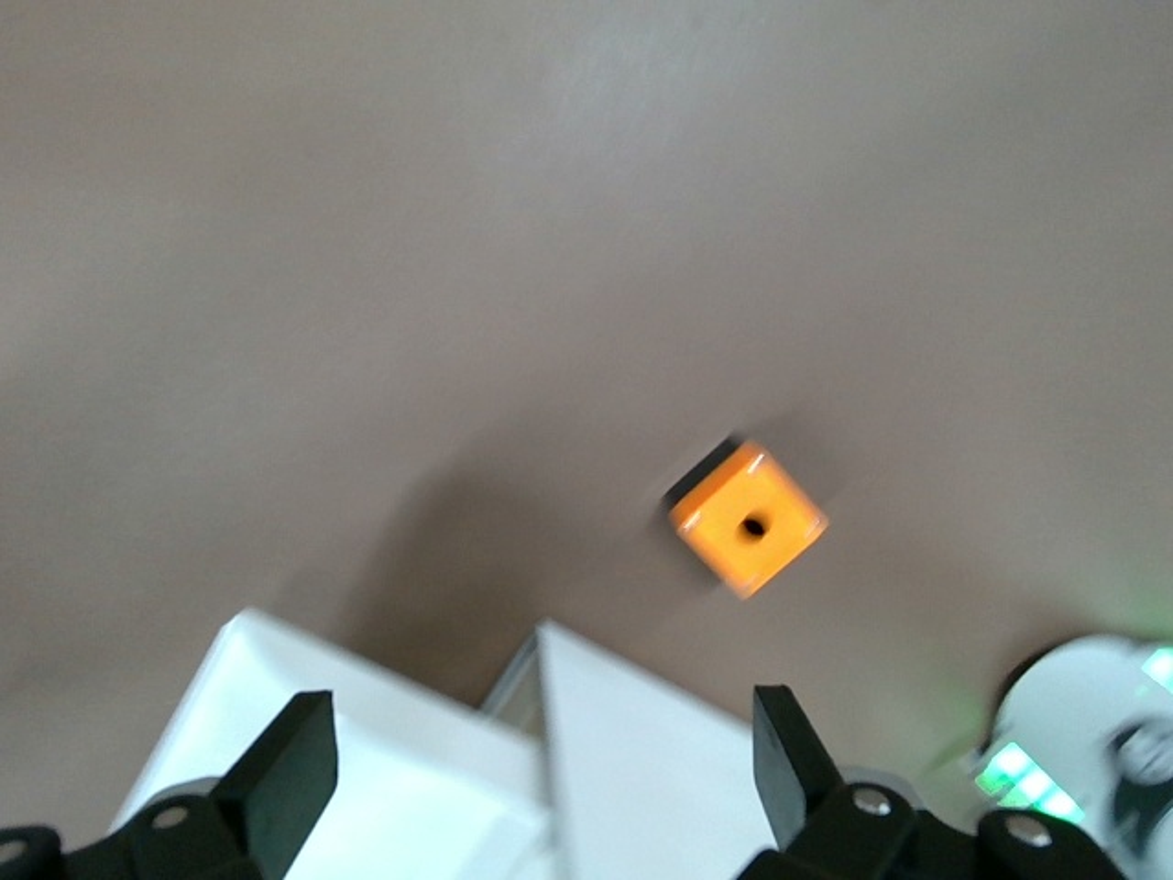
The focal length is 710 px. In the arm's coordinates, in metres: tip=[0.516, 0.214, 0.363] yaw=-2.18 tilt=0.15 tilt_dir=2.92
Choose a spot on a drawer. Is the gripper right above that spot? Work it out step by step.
Drawer: pixel (367, 770)
Where the gripper would land: (541, 397)
Gap right in the image: about -0.107 m
Gap up in the image: about -0.189 m
Image right, in the arm's axes = (cos(yaw), sin(yaw)) = (cos(-2.18), sin(-2.18)) = (-0.572, -0.820)
Image up, in the arm's axes = (-sin(yaw), cos(yaw)) = (0.820, -0.572)
Move = gap right * image right + gap up * image up = -0.107 * (-0.572, -0.820) + (-0.189) * (0.820, -0.572) = (-0.094, 0.196) m
Target = tip + move = (0.516, 0.214) + (-0.094, 0.196) = (0.422, 0.410) m
Length of the move = sqrt((-0.094)^2 + 0.196^2) = 0.217 m
Lined up (within 0.02 m)? 0.217 >= 0.02, so no
